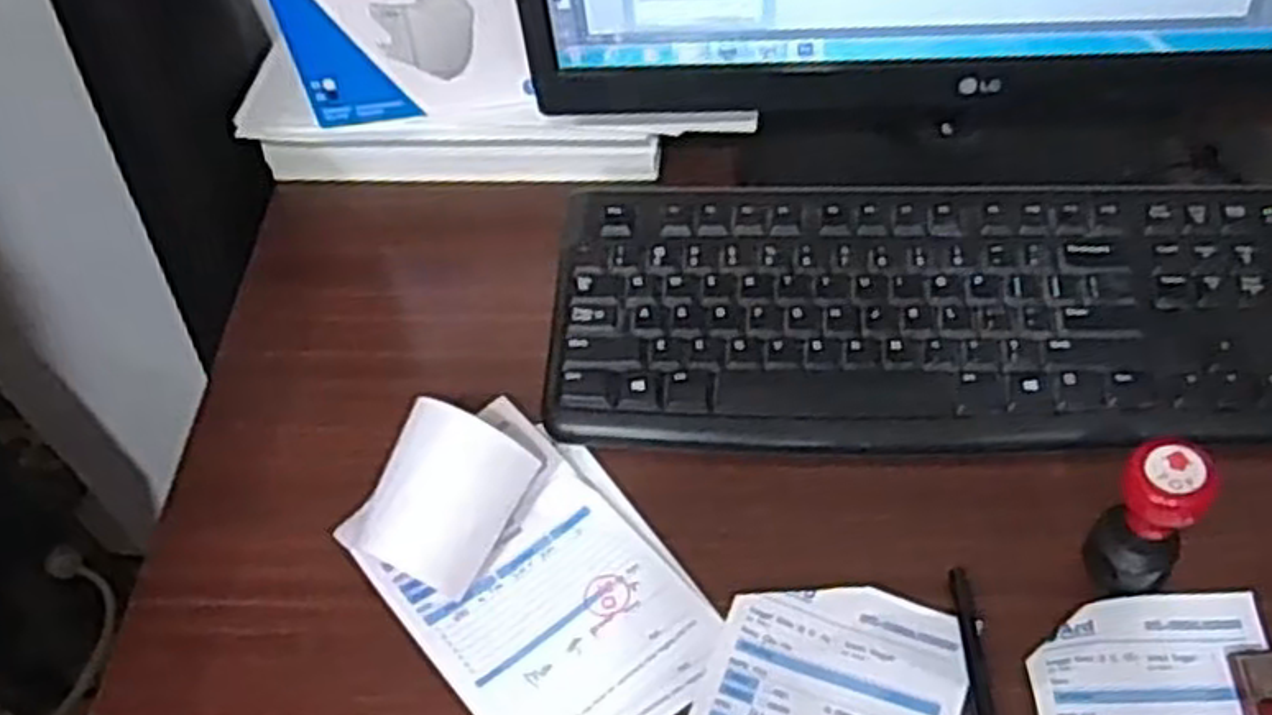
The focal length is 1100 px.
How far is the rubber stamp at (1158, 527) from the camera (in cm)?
45.4
